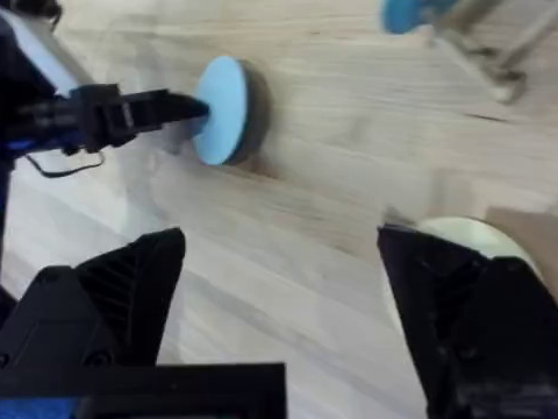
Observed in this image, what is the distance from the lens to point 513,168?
306 millimetres

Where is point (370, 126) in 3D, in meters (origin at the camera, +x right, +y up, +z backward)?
(0.080, 0.073, -0.371)

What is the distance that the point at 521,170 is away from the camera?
303 millimetres

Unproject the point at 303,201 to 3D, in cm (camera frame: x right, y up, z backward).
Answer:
(2.4, 0.7, -41.3)

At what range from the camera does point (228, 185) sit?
1.548 ft

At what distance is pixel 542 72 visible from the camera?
29.4cm

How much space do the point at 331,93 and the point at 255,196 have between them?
132 mm

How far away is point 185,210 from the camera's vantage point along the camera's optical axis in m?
0.52

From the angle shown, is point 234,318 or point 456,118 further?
point 234,318

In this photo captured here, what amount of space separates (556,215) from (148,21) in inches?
20.08

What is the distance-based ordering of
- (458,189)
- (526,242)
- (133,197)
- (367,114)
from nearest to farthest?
(526,242)
(458,189)
(367,114)
(133,197)

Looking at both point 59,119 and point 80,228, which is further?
point 80,228

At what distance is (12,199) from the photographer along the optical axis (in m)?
0.81

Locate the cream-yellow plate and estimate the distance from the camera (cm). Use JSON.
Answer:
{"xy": [464, 233], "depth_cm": 32.1}

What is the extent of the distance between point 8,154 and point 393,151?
40.0 centimetres

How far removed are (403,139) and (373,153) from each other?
2.8cm

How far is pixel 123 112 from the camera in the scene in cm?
42.6

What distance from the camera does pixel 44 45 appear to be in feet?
1.38
